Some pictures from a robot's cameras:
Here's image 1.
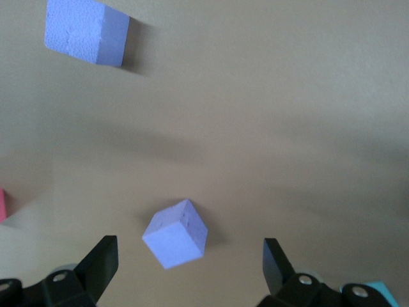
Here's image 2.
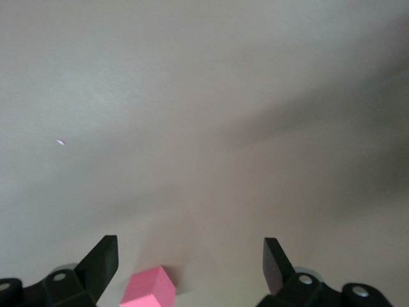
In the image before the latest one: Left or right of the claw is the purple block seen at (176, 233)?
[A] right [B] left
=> [B]
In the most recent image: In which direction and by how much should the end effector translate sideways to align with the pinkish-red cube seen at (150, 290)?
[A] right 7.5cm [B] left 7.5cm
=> [B]
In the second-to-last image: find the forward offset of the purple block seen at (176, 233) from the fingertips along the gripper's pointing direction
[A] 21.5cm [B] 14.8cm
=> [B]
